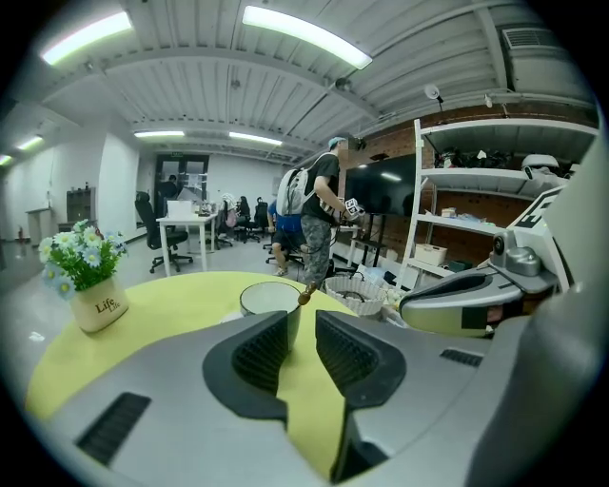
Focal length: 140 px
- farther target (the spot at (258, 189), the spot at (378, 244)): spot at (258, 189)
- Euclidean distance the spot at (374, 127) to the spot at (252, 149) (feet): 12.4
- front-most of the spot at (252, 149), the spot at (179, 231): spot at (179, 231)
